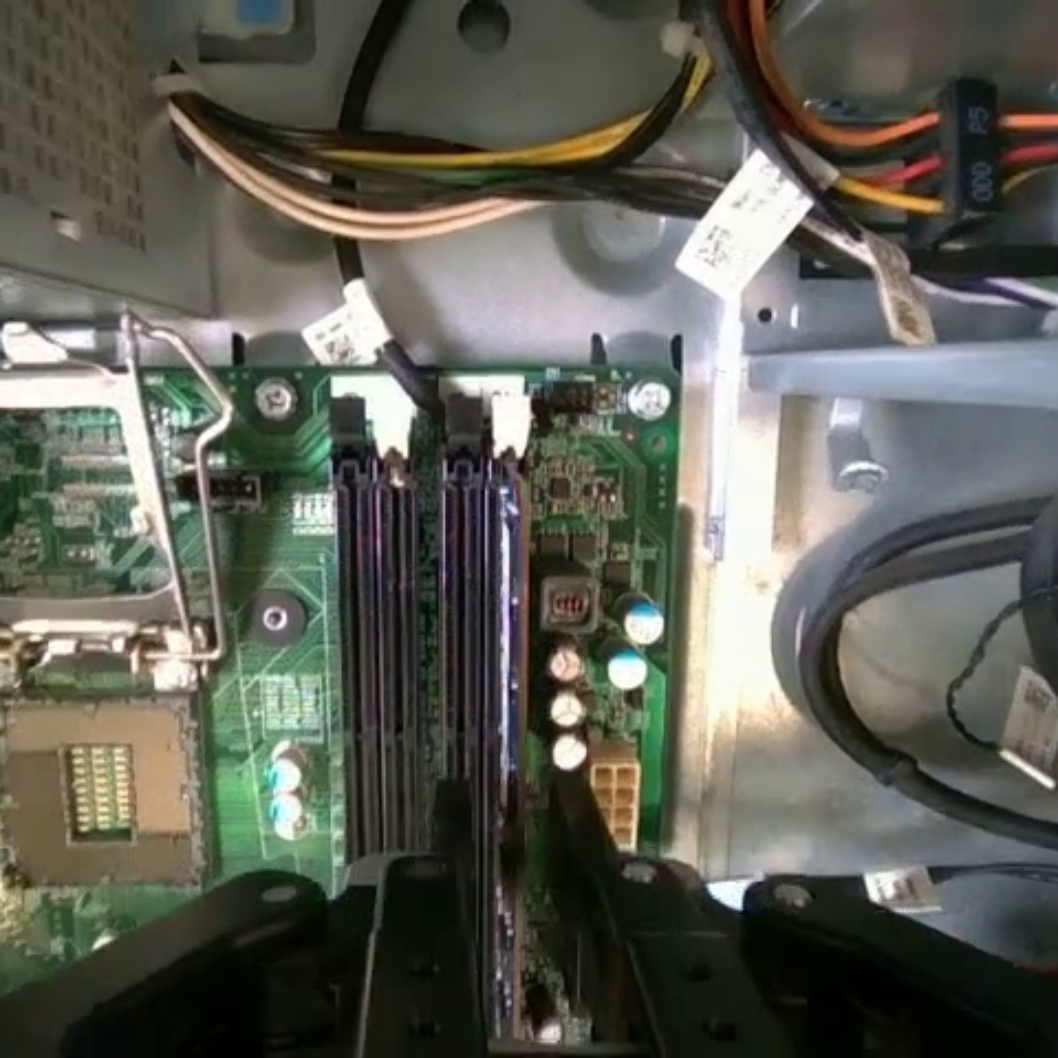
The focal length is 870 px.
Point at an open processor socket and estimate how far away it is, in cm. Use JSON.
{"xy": [91, 781], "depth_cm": 17.9}
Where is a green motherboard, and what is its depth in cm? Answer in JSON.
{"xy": [265, 638], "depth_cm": 17.5}
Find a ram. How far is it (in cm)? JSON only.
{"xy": [508, 662], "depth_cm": 16.3}
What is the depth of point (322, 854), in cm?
18.4
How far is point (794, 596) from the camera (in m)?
0.19
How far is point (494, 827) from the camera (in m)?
0.17
